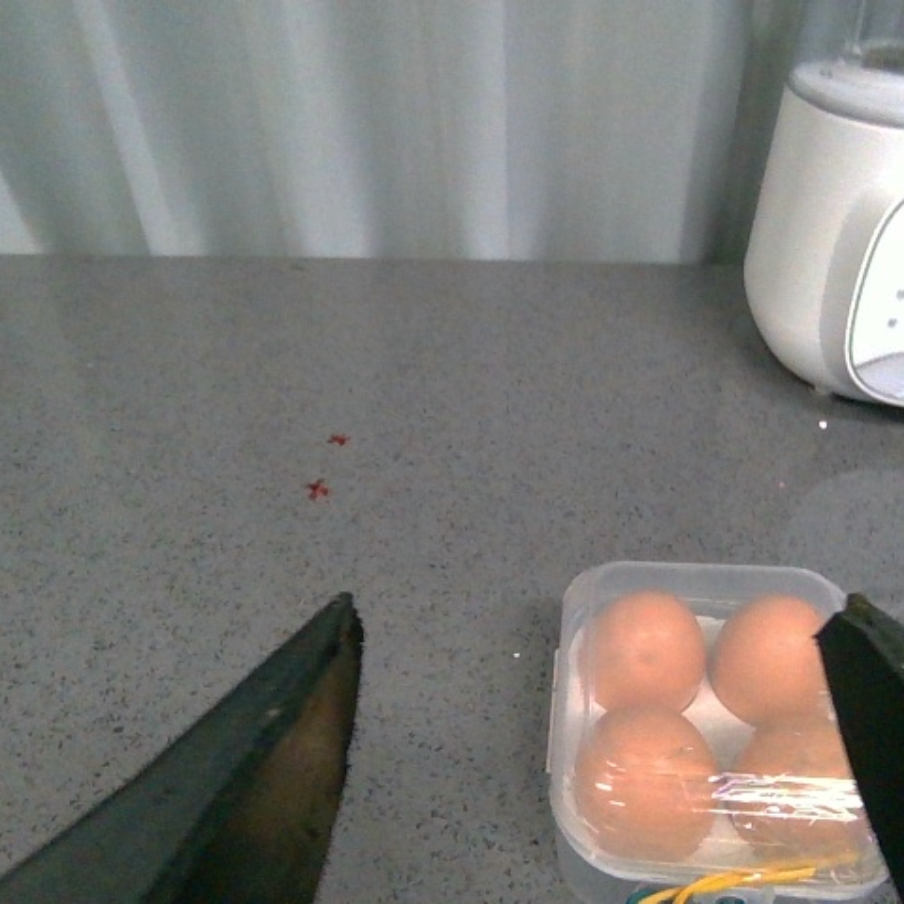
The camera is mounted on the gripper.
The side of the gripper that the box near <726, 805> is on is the right.
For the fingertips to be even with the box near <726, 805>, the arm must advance 0.053 m.
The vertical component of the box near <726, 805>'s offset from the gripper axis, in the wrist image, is 0.114 m down.
